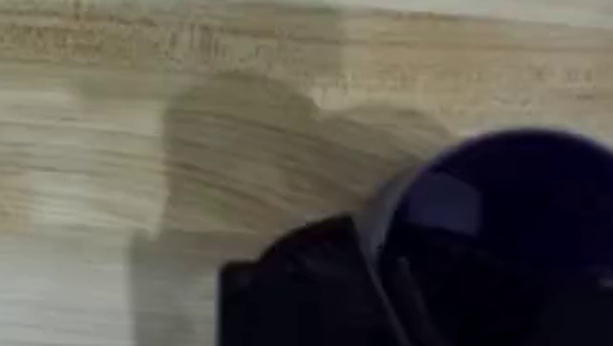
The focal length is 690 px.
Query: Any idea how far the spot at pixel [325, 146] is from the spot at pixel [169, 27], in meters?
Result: roughly 0.078 meters
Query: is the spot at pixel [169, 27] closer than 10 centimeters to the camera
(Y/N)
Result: N
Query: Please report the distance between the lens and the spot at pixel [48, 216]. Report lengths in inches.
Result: 10.0 inches from the camera.
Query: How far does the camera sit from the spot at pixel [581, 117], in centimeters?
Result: It's roughly 31.6 centimeters from the lens.
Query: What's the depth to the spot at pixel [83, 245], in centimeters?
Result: I'd say 25.6 centimeters.
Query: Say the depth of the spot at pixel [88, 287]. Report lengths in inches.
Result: 10.1 inches from the camera.
